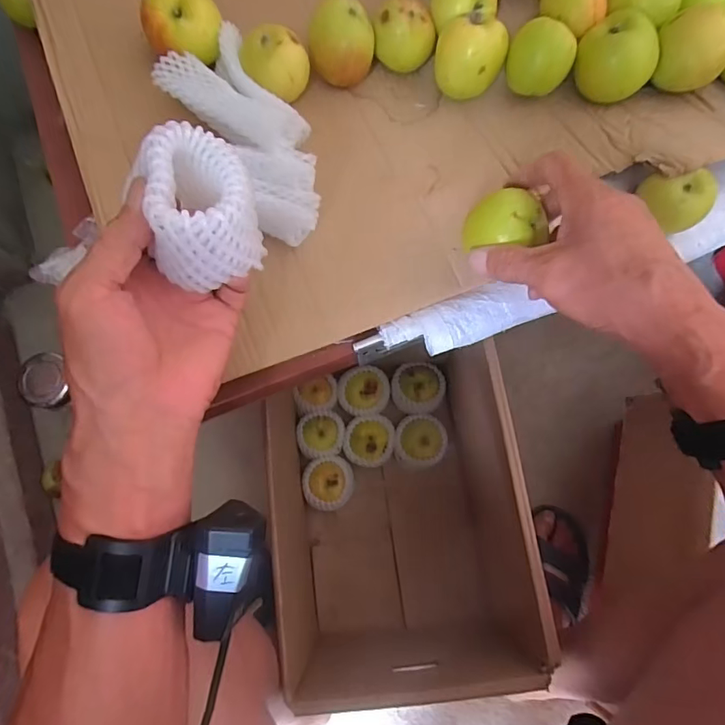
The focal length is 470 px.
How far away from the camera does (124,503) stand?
0.237 m

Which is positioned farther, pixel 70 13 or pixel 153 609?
pixel 70 13

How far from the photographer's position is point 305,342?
368mm

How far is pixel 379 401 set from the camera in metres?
0.737

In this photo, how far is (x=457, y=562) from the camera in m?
0.691

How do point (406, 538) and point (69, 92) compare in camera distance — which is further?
point (406, 538)

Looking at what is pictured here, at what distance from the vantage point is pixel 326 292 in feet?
1.245

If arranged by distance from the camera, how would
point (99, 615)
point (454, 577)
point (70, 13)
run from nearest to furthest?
point (99, 615), point (70, 13), point (454, 577)

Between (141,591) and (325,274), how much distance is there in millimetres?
249

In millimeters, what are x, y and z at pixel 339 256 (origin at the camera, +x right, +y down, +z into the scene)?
(-19, -87, 388)

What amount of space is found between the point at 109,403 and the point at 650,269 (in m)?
0.282

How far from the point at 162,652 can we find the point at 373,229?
323 mm

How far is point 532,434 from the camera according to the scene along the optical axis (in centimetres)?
79.3

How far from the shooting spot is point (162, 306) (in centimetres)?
27.8

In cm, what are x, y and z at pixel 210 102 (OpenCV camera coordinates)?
(-12.2, -21.0, 38.2)

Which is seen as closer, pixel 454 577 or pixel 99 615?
pixel 99 615

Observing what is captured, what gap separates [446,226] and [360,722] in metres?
0.679

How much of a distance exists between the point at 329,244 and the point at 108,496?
24.5 cm

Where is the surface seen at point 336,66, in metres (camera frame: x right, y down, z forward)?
(-0.023, -0.261, 0.418)

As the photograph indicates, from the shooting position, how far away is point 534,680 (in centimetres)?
45.8

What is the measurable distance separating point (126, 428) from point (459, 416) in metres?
0.542

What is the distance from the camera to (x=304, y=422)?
719 millimetres

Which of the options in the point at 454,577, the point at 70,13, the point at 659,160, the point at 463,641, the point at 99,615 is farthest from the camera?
the point at 454,577
